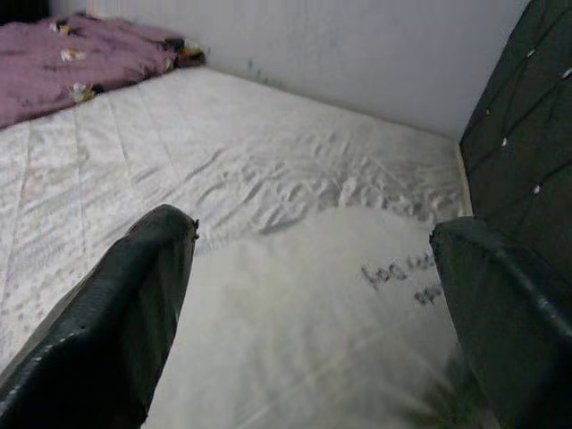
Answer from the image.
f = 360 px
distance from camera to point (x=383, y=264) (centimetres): 42
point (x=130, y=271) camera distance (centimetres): 7
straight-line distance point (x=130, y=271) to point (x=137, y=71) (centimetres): 132
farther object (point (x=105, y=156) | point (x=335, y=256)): point (x=105, y=156)
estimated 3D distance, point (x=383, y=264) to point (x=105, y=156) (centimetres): 66
